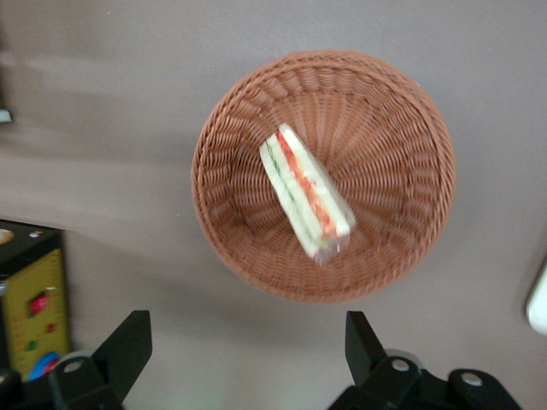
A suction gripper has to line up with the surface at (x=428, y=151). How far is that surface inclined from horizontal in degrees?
60
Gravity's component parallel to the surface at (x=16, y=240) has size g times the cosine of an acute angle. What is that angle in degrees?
0
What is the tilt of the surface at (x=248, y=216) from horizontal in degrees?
11
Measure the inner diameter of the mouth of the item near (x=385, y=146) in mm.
272
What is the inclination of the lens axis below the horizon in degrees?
72
